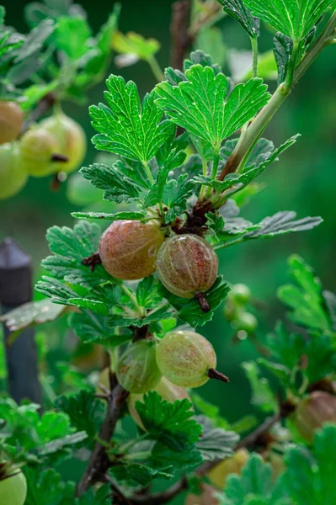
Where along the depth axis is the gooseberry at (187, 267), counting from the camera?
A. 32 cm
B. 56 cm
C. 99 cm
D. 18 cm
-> A.
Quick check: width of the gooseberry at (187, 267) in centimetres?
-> 2 cm
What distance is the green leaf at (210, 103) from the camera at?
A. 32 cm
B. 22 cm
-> A.
